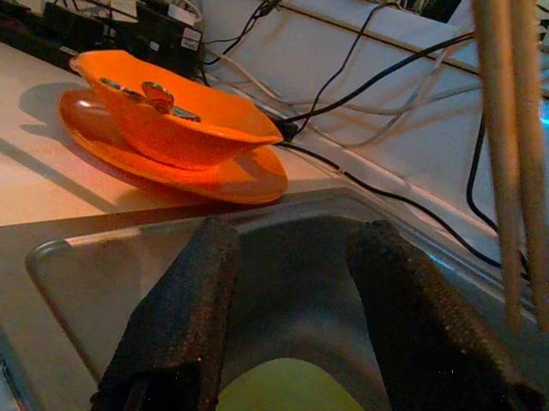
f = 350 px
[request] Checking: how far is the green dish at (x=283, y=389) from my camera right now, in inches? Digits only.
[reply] 13.4
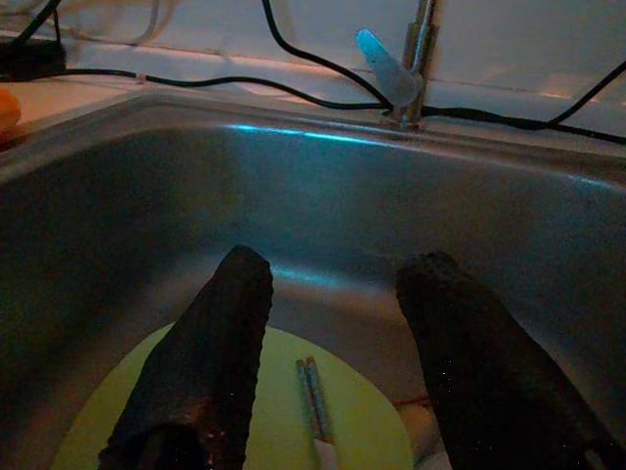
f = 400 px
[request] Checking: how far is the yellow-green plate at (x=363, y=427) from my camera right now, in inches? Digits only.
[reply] 11.1
